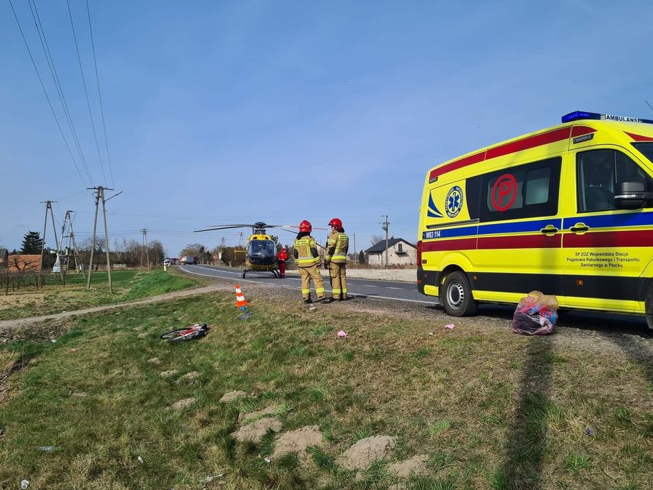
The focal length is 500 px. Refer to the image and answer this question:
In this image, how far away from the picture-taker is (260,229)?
107ft

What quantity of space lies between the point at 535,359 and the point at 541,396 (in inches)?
35.1

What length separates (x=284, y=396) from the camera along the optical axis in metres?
6.18

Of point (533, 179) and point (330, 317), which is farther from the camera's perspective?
point (330, 317)

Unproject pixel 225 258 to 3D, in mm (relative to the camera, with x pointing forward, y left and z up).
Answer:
(79898, 16056, -2170)

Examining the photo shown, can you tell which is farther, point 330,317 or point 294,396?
point 330,317

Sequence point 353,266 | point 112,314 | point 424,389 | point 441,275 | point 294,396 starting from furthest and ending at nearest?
point 353,266
point 112,314
point 441,275
point 294,396
point 424,389

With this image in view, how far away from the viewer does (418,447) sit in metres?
4.15

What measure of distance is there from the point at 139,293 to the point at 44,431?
26.8 m

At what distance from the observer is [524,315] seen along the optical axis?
6.25m

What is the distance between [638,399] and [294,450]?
9.89 ft

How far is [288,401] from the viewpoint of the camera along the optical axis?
603 centimetres

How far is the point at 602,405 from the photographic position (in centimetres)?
376

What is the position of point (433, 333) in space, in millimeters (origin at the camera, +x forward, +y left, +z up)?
(6798, -1468, -1211)

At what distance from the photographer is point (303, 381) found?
646cm

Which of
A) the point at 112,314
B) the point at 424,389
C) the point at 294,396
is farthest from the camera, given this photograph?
the point at 112,314

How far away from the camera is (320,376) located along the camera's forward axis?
6.37m

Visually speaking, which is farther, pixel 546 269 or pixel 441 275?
pixel 441 275

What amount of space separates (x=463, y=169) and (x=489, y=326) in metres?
2.88

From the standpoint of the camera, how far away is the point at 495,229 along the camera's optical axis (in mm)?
7571

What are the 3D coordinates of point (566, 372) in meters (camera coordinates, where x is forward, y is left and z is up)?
(4.50, -2.18, -1.16)

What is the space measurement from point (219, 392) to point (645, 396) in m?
5.34

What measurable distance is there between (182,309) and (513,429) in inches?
537
